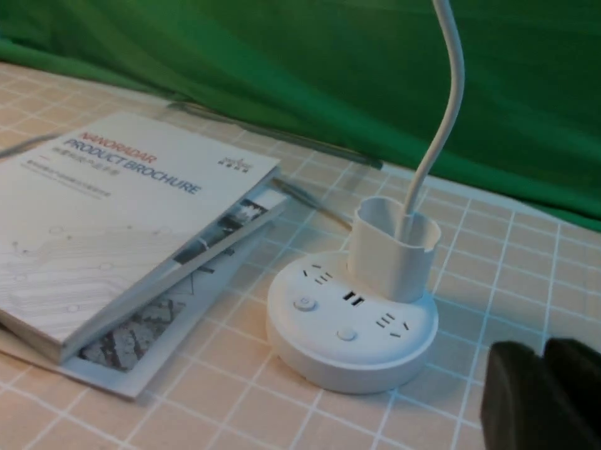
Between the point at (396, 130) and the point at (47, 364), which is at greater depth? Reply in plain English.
The point at (396, 130) is the farther one.
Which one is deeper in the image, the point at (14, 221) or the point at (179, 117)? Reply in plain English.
Probably the point at (179, 117).
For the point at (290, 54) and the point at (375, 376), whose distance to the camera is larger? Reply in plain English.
That's the point at (290, 54).
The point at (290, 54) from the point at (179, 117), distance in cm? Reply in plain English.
Around 15.9 cm.
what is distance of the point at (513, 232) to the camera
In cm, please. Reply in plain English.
About 56.2 cm.
